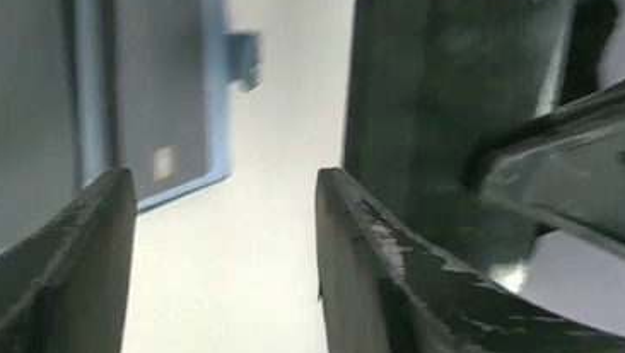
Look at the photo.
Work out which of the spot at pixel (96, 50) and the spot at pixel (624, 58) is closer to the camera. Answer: That would be the spot at pixel (96, 50).
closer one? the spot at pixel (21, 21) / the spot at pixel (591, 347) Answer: That would be the spot at pixel (591, 347).
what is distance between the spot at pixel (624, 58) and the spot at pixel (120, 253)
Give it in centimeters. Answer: Somewhere around 70.3 cm.
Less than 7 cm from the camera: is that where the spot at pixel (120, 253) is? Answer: No.
